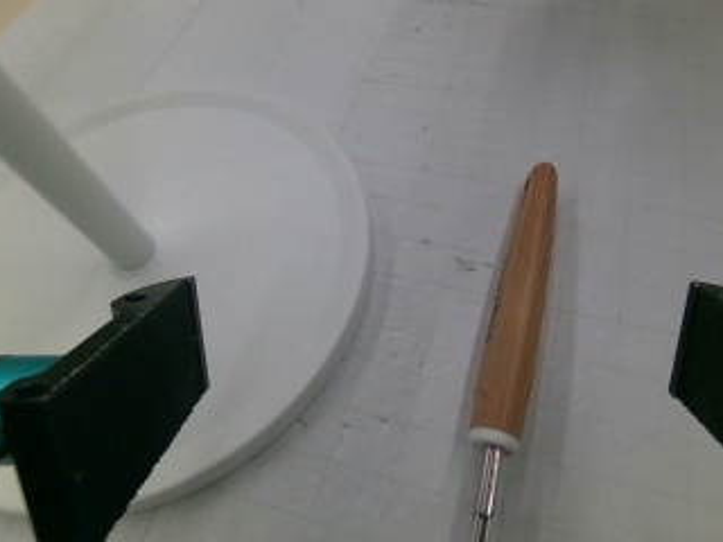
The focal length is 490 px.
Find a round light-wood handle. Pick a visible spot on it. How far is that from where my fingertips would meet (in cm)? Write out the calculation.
Where the fingertips would meet: pixel (430, 303), depth ≈ 11.4 cm
Round light-wood handle: pixel (516, 312), depth ≈ 17.3 cm
Forward = object depth - fingertip depth = 17.3 - 11.4 = 5.9 cm
Right of the fingertips ≈ 3.5 cm
Down from the fingertips ≈ 0.7 cm
Distance = √(forward² + right² + down²) = √(5.9² + 3.5² + 0.7²) = 6.9 cm
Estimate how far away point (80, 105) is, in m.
0.285
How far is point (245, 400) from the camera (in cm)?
17.8
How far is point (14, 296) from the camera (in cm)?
20.9
